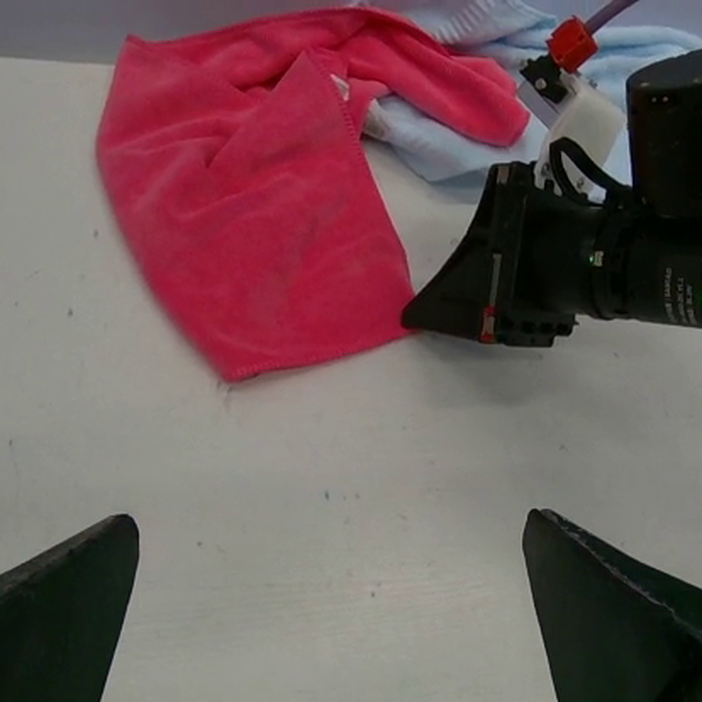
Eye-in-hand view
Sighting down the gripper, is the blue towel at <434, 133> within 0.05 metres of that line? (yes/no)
No
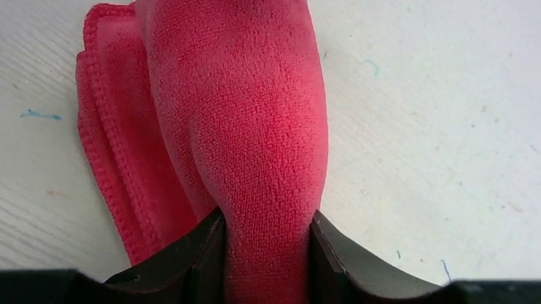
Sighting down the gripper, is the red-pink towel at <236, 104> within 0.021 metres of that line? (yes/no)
No
